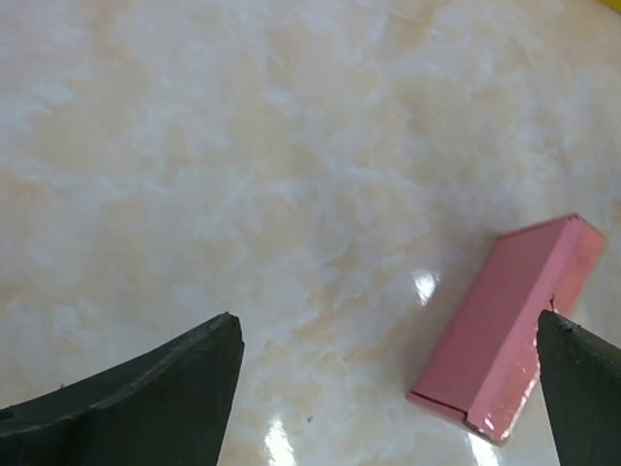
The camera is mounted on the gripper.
Q1. What's the depth of the box near (478, 379) in this frame?
A1. Approximately 10.0 in

Q2. Which way should I jog the tool to line it up with the box near (478, 379), left or right?
A2. Right

